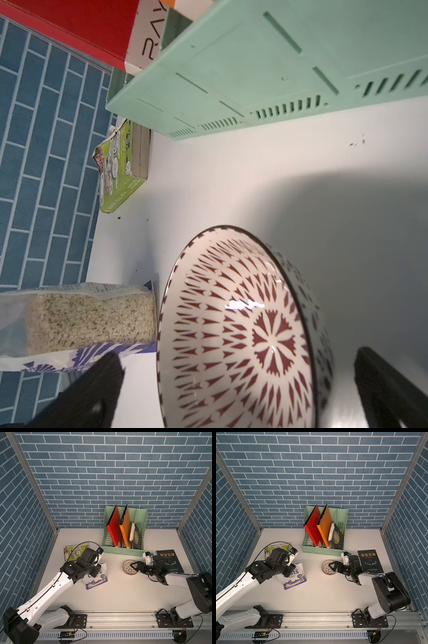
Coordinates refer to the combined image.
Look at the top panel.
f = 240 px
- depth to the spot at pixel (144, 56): 7.2 inches
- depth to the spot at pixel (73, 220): 27.3 inches
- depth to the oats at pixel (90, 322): 10.0 inches
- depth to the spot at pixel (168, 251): 11.6 inches
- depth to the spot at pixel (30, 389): 25.0 inches
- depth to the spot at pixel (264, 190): 7.2 inches
